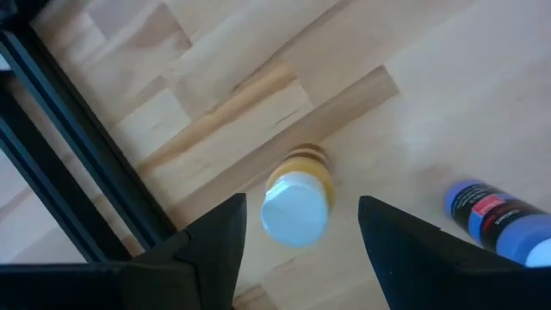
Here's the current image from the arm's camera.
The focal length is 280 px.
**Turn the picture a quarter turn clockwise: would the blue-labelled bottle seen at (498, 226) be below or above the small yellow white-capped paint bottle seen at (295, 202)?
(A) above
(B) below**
B

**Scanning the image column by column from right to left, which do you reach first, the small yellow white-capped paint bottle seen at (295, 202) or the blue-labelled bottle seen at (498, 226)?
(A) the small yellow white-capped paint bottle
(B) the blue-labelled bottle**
B

